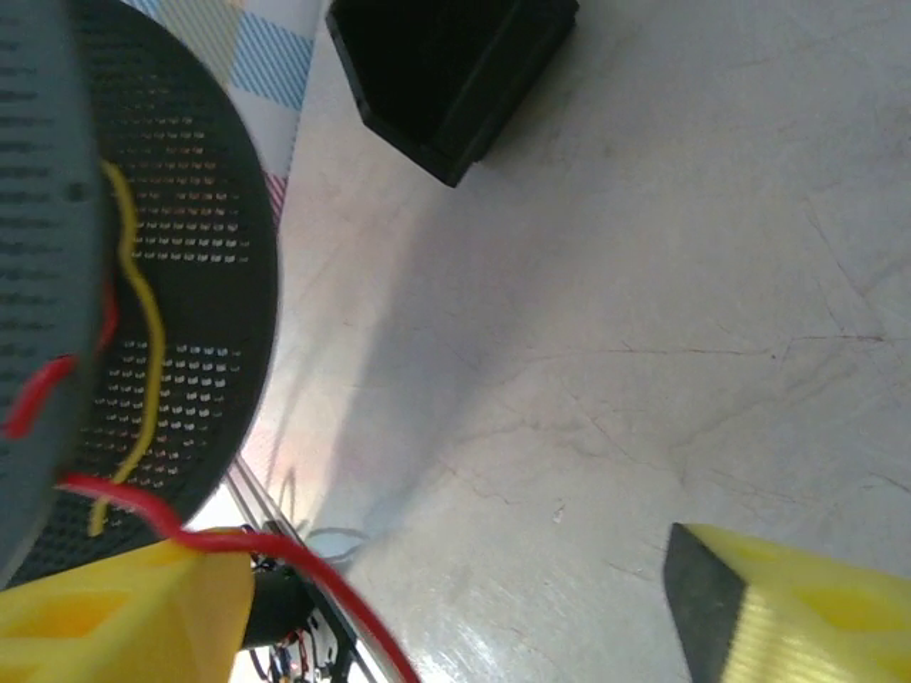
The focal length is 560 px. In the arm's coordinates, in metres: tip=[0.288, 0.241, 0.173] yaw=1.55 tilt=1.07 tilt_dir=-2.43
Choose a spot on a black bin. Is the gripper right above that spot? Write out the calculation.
Black bin: pixel (441, 71)
Going straight down, the gripper lands at: (826, 514)
Gap right in the image ≈ -0.204 m
Gap up in the image ≈ 0.314 m
Image right, in the arm's axes = (cos(yaw), sin(yaw)) = (cos(1.55), sin(1.55)) = (0.021, 1.000)
Image up, in the arm's axes = (-sin(yaw), cos(yaw)) = (-1.000, 0.021)
Move = gap right × image right + gap up × image up = -0.204 × (0.021, 1.000) + 0.314 × (-1.000, 0.021) = (-0.318, -0.197) m
Target = tip + move = (0.288, 0.241) + (-0.318, -0.197) = (-0.030, 0.044) m
Length of the move = √((-0.318)² + (-0.197)²) = 0.374 m
Lined up (within 0.02 m)? 0.374 ≥ 0.02, so no
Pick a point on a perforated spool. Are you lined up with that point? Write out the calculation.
Perforated spool: pixel (168, 127)
Going straight down, the gripper lands at: (826, 514)
Gap right in the image ≈ -0.083 m
Gap up in the image ≈ 0.113 m
Image right, in the arm's axes = (cos(yaw), sin(yaw)) = (cos(1.55), sin(1.55)) = (0.021, 1.000)
Image up, in the arm's axes = (-sin(yaw), cos(yaw)) = (-1.000, 0.021)
Move = gap right × image right + gap up × image up = -0.083 × (0.021, 1.000) + 0.113 × (-1.000, 0.021) = (-0.115, -0.081) m
Target = tip + move = (0.288, 0.241) + (-0.115, -0.081) = (0.173, 0.160) m
Length of the move = √((-0.115)² + (-0.081)²) = 0.141 m
Lined up (within 0.02 m)? 0.141 ≥ 0.02, so no
